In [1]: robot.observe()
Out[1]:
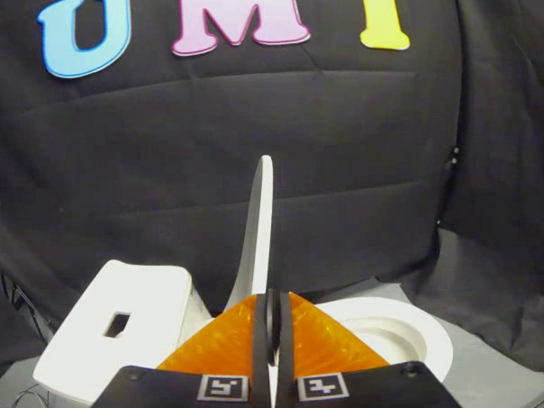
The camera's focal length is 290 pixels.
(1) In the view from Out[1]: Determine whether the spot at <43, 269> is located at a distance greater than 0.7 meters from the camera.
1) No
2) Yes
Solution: 2)
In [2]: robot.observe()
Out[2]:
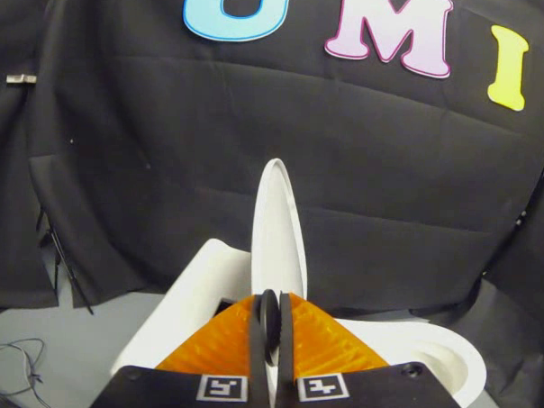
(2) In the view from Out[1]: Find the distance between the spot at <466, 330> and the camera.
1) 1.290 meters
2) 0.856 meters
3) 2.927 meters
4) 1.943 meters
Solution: 2)
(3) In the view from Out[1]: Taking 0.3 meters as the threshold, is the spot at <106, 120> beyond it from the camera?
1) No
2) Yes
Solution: 2)
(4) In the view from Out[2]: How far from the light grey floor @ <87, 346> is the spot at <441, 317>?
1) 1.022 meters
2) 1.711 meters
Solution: 2)
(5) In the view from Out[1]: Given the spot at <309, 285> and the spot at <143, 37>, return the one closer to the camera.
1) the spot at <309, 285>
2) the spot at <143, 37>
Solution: 2)
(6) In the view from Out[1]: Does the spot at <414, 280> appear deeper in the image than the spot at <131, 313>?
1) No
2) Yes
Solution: 2)
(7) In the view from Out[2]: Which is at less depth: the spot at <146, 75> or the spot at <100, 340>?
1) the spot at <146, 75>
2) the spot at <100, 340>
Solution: 1)
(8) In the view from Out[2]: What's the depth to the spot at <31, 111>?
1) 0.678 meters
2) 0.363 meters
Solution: 1)
